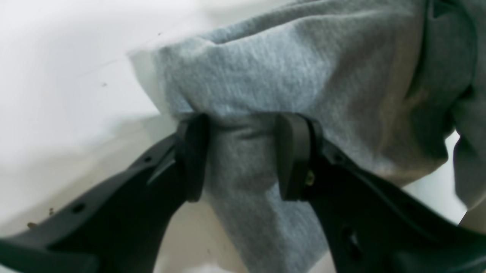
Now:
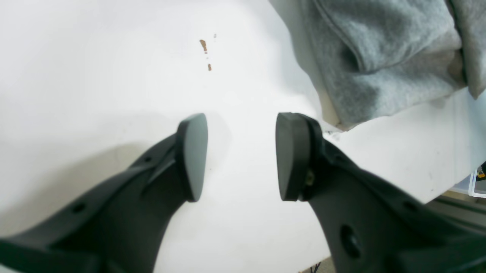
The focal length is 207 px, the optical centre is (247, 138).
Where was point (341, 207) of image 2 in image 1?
on the gripper
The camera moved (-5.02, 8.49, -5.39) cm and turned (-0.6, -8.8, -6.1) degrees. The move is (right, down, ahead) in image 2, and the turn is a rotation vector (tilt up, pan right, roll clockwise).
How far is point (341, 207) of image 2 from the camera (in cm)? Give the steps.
Same point in image 1: it moves with the camera, so can't triangulate
Depth by eye ≈ 7.3 cm
